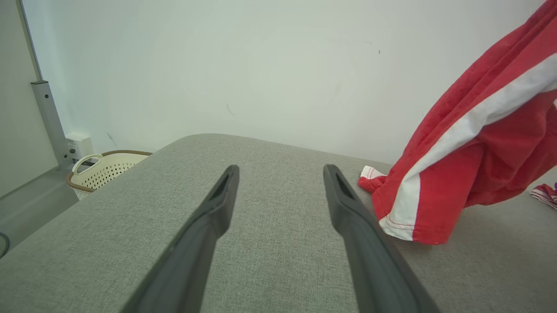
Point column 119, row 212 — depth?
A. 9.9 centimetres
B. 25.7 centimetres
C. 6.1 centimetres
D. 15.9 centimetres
B.
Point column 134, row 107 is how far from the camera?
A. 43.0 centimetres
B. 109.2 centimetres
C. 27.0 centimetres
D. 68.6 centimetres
D.
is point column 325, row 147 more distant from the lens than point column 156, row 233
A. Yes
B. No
A.
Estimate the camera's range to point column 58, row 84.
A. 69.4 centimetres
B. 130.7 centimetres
A.
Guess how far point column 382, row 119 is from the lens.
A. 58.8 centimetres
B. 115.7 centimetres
A.
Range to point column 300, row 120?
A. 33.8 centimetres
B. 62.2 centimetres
B.
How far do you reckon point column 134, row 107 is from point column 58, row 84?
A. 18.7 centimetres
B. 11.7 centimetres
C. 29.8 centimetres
C.
